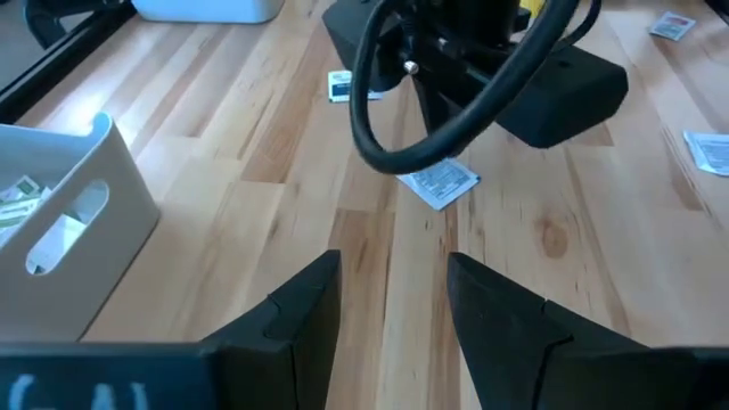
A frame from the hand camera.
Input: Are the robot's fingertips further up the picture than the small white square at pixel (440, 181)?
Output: no
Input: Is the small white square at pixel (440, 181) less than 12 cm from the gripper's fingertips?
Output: no
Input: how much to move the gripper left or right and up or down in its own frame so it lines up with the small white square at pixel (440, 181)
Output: 4.6 cm right; 2.3 cm down
